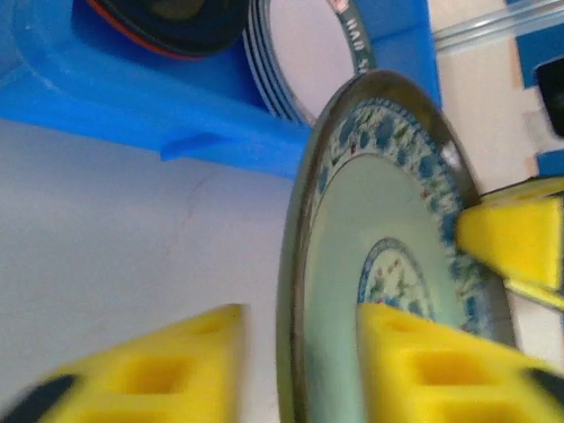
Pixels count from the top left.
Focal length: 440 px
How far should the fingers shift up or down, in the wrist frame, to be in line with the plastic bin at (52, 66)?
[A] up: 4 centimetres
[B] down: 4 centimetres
A
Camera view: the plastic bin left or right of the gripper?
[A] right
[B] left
B
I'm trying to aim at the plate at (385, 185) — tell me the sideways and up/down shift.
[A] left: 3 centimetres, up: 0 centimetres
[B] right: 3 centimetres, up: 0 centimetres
B
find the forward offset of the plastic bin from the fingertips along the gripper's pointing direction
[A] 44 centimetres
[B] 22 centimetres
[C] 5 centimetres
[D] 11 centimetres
C
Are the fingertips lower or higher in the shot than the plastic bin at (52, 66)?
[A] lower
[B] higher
A
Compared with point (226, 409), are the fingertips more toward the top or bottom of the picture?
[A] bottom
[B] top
B
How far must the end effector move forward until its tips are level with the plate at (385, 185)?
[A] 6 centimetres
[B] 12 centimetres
A
